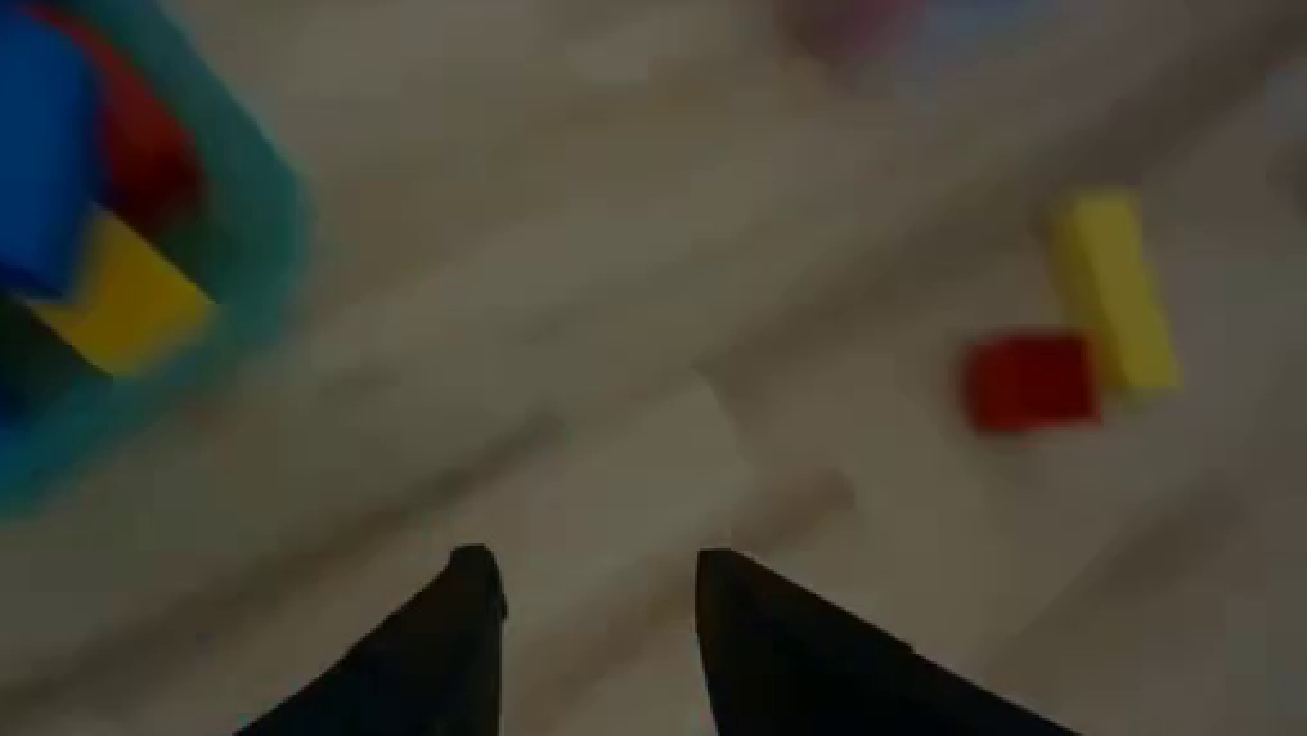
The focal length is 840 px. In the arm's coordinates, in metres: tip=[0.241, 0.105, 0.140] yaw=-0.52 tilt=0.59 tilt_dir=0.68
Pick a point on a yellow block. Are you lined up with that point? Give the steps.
Yellow block: pixel (1110, 281)
Where the gripper would land: (455, 602)
Error right in the image ≈ 0.230 m
Error up in the image ≈ 0.111 m
Image right, in the arm's axes = (cos(yaw), sin(yaw)) = (cos(-0.52), sin(-0.52)) = (0.868, -0.497)
Image up, in the arm's axes = (-sin(yaw), cos(yaw)) = (0.497, 0.868)
Move = error right * image right + error up * image up = 0.230 * (0.868, -0.497) + 0.111 * (0.497, 0.868) = (0.255, -0.018) m
New position = tip + move = (0.241, 0.105) + (0.255, -0.018) = (0.496, 0.087) m
Length of the move = sqrt(0.255^2 + (-0.018)^2) = 0.256 m
Lined up (within 0.02 m)? 0.256 >= 0.02, so no
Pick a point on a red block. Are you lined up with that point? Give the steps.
Red block: pixel (1030, 382)
Where the gripper would land: (455, 602)
Error right in the image ≈ 0.185 m
Error up in the image ≈ 0.070 m
Image right, in the arm's axes = (cos(yaw), sin(yaw)) = (cos(-0.52), sin(-0.52)) = (0.868, -0.497)
Image up, in the arm's axes = (-sin(yaw), cos(yaw)) = (0.497, 0.868)
Move = error right * image right + error up * image up = 0.185 * (0.868, -0.497) + 0.070 * (0.497, 0.868) = (0.195, -0.031) m
New position = tip + move = (0.241, 0.105) + (0.195, -0.031) = (0.436, 0.074) m
Length of the move = sqrt(0.195^2 + (-0.031)^2) = 0.197 m
Lined up (within 0.02 m)? 0.197 >= 0.02, so no
